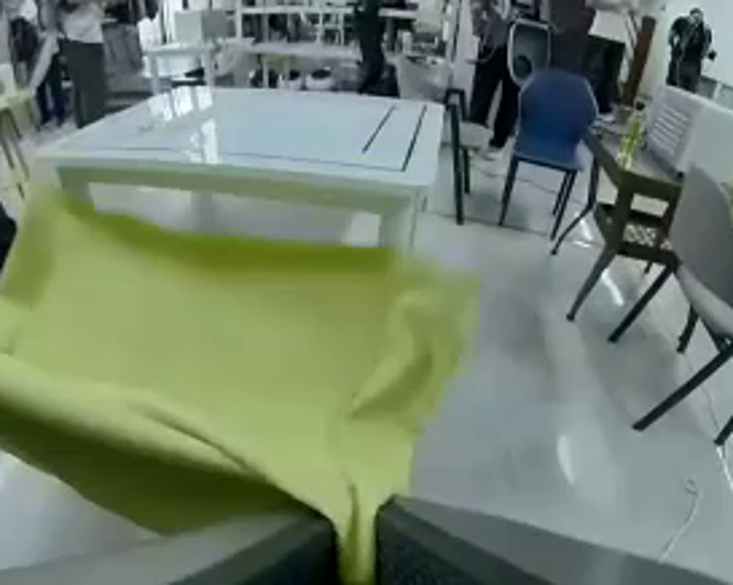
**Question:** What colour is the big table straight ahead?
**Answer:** It's white.

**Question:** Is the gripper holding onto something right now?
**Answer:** Yes, it has a piece of cloth pinched between its jaws.

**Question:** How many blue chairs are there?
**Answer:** Just one.

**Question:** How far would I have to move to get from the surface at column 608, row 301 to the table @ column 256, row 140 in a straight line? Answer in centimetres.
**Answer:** Just about 209 cm.

